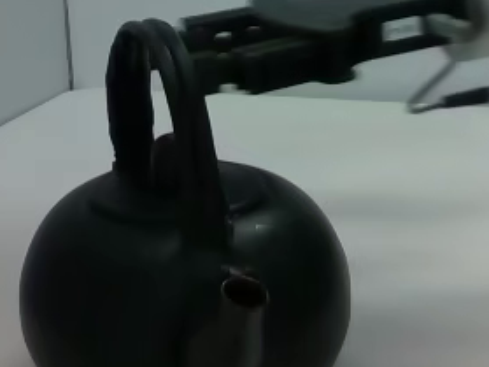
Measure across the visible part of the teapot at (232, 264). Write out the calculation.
Physical span ≈ 12.0 cm
Endpoints: (67, 197), (349, 313)
Span in pixels = √((349 - 67)² + (313 - 197)²) = 305 px
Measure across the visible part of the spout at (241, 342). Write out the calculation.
Physical span ≈ 2.2 cm
Endpoints: (207, 326), (262, 353)
Span in pixels = √((262 - 207)² + (353 - 326)²) = 61 px
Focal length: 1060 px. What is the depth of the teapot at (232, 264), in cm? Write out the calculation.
Distance from the camera = focal length · physical span / span in pixels = 1060 · 12.0 / 305 = 41.7 cm
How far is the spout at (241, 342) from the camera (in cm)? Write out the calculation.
Distance from the camera = focal length · physical span / span in pixels = 1060 · 2.2 / 61 = 38.2 cm
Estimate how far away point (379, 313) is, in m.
0.507
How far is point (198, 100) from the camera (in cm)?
39.9
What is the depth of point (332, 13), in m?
0.485
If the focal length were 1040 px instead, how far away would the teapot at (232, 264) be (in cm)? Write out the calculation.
Distance from the camera = focal length · physical span / span in pixels = 1040 · 12.0 / 305 = 40.9 cm
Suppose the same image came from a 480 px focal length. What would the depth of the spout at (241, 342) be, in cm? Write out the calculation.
Distance from the camera = focal length · physical span / span in pixels = 480 · 2.2 / 61 = 17.3 cm
